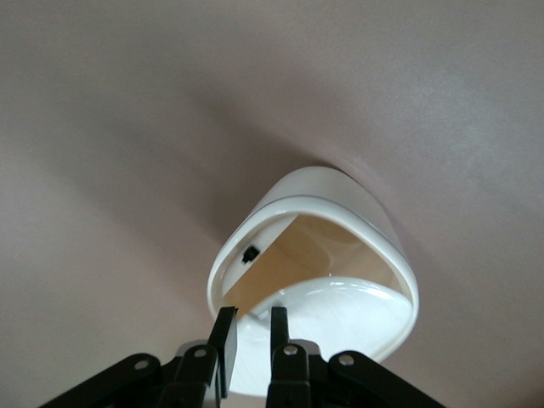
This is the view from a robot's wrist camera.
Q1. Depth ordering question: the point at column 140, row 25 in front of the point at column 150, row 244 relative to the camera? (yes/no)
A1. yes

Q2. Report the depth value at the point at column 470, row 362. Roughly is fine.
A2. 358 millimeters

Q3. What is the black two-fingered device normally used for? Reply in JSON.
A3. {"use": "gripping and picking up objects"}

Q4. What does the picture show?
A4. A black two-fingered gripper is in front of a white, rounded, hollow object on a plain greyish surface.

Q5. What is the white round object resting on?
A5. a plain greyish surface

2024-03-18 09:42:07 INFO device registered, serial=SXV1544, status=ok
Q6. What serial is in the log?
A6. SXV1544

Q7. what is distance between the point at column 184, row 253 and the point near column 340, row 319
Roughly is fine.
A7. 228 millimeters

